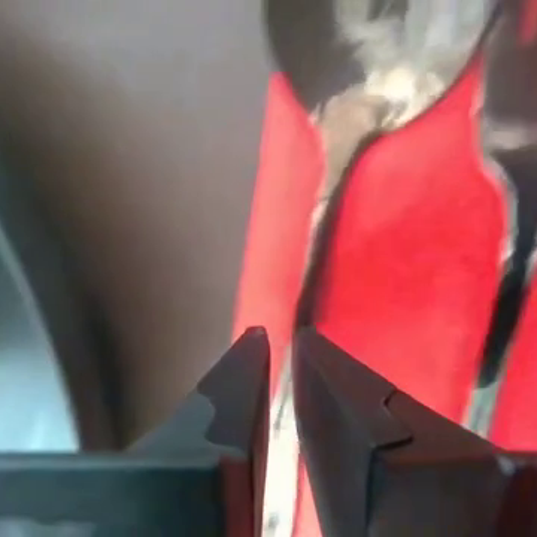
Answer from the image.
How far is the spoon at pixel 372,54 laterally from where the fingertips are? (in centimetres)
right 1.6 centimetres
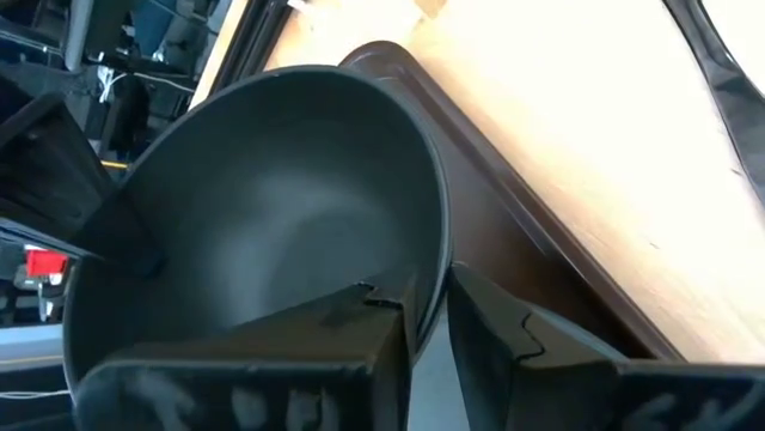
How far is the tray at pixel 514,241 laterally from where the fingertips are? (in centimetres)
right 6.0 centimetres
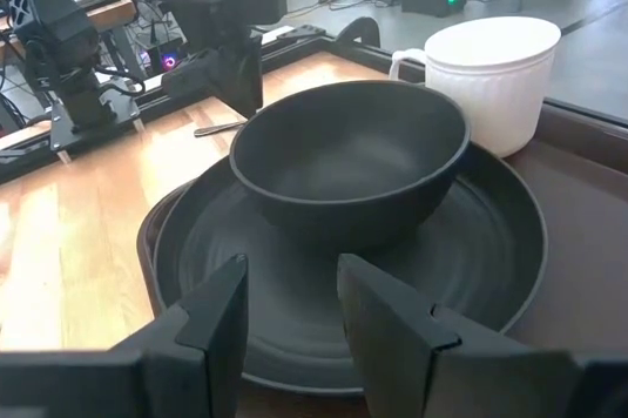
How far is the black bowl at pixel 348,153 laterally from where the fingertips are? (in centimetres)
right 5.4 centimetres
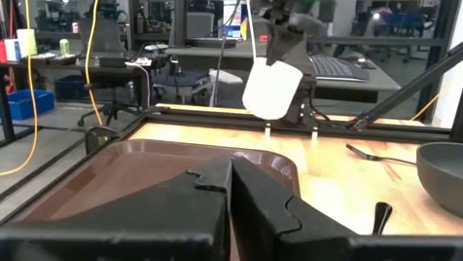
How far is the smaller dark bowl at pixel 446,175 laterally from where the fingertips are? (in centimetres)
right 31.7 centimetres
